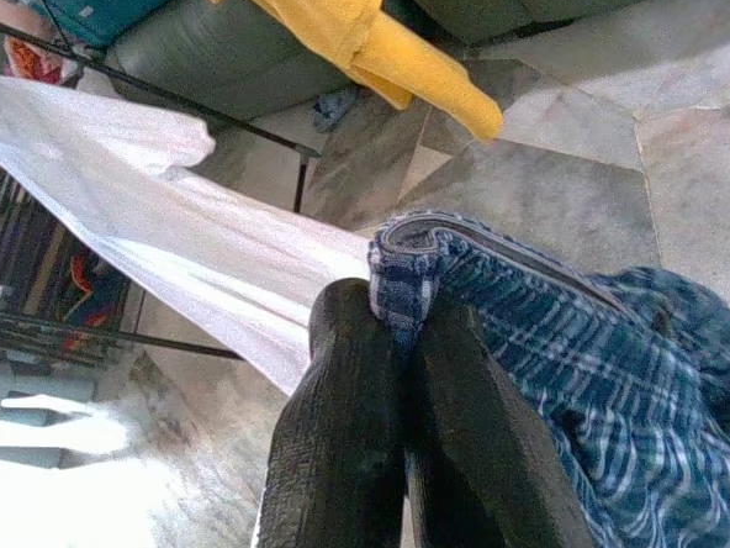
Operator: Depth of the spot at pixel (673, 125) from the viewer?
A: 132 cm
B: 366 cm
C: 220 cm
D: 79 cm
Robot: D: 79 cm
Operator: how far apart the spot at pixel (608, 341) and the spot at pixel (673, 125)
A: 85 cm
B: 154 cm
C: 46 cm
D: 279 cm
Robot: A: 85 cm
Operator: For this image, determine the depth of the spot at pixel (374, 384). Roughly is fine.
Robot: 7 cm
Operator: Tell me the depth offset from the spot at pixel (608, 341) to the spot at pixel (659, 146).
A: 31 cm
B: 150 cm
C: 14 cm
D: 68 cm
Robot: D: 68 cm
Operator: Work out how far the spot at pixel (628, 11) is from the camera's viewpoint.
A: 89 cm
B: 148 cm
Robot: A: 89 cm
